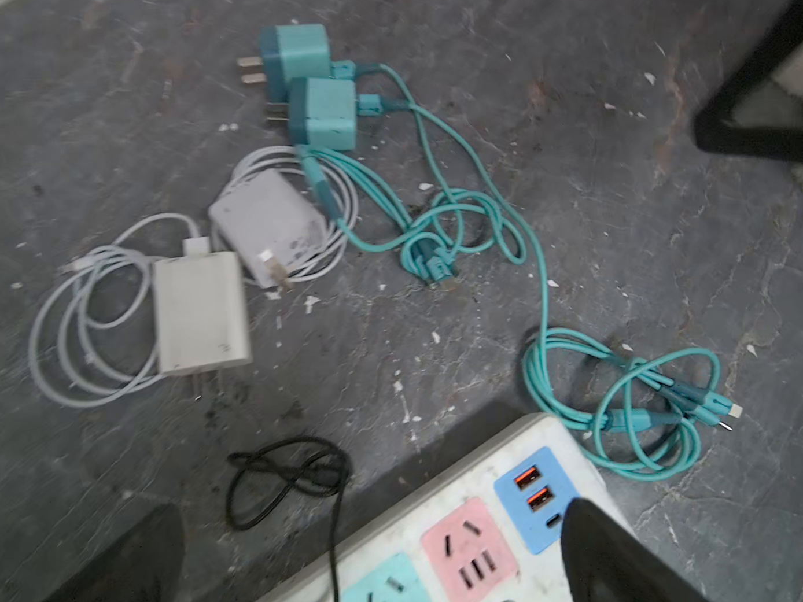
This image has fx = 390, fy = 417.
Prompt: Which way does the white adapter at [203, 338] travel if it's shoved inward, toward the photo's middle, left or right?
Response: right

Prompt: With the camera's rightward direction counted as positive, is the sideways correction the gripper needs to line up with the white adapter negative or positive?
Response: negative

